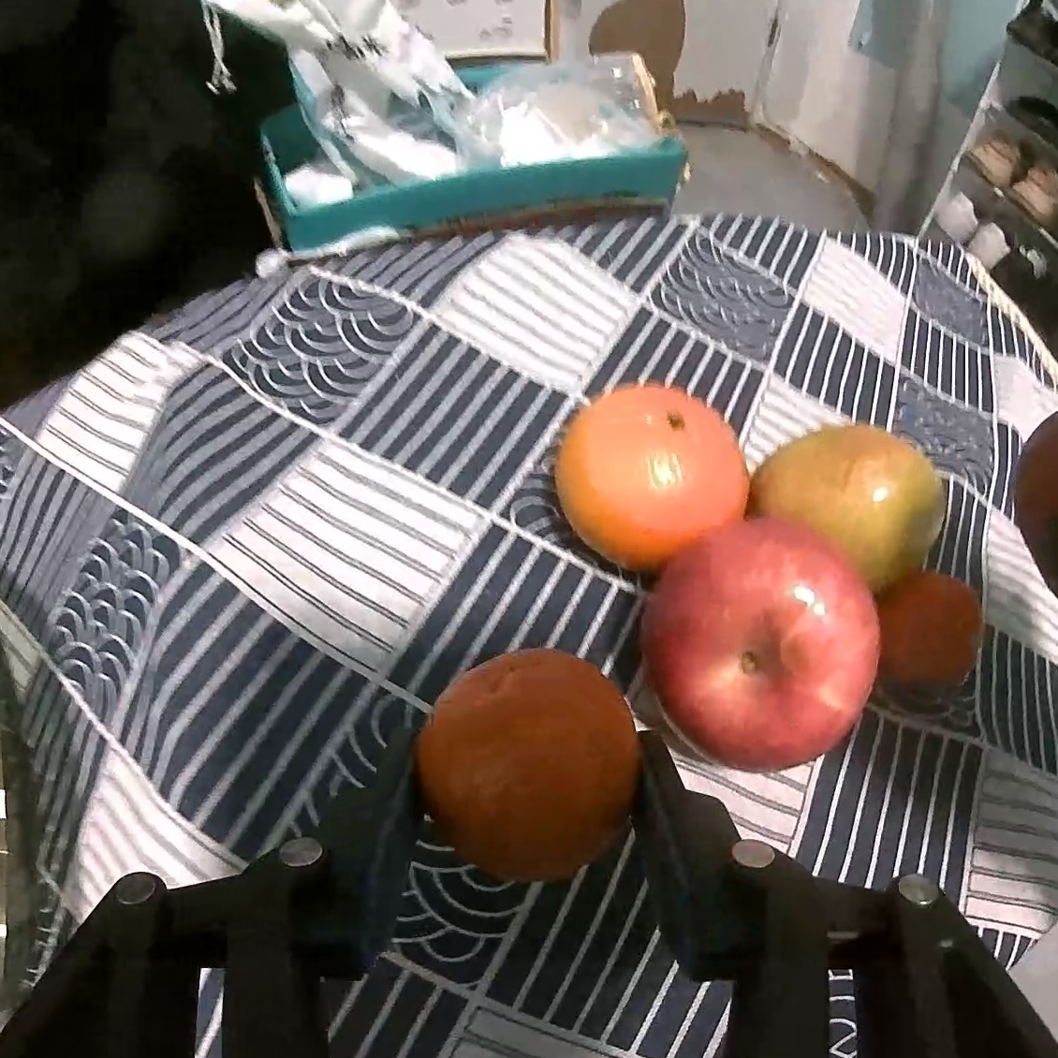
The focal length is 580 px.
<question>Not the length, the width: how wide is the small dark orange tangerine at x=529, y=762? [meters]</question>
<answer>0.041 meters</answer>
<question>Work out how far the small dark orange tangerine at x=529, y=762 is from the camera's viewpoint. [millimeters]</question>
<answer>97 millimeters</answer>
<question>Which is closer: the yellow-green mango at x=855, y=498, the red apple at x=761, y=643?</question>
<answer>the red apple</answer>
